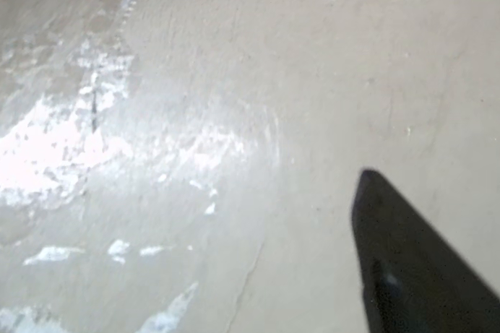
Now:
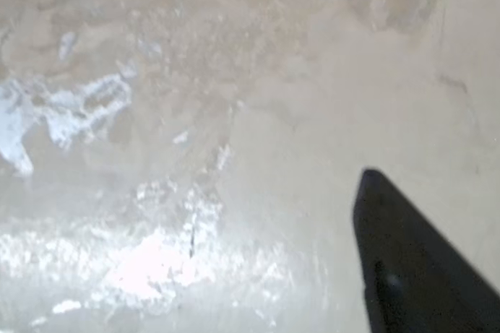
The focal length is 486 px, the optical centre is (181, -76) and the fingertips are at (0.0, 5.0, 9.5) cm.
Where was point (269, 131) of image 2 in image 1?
out of view
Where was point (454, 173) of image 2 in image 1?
out of view
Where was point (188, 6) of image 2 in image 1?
out of view
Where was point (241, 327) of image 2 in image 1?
[172, 204]
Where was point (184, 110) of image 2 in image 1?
out of view
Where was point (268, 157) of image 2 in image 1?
out of view
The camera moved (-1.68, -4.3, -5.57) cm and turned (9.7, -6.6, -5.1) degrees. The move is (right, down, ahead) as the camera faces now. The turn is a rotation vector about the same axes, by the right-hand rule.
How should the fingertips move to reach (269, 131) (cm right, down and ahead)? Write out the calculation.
In image 1: out of view, so can't triangulate
Depth by eye ≈ 18.1 cm
Right of the camera ≈ 3.3 cm
Down from the camera ≈ 7.3 cm
From the fingertips = (right, down, depth) − fingertips = (3.3, 7.3, 18.1) − (0.0, 5.0, 9.5) = (3.3, 2.3, 8.6) cm
Between the fingers? no
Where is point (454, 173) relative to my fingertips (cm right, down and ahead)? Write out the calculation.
In image 1: out of view, so can't triangulate
Depth by eye ≈ 20.8 cm
Right of the camera ≈ 11.7 cm
Down from the camera ≈ 10.0 cm
From the fingertips = (right, down, depth) − fingertips = (11.7, 10.0, 20.8) − (0.0, 5.0, 9.5) = (11.7, 5.0, 11.3) cm
Between the fingers? no
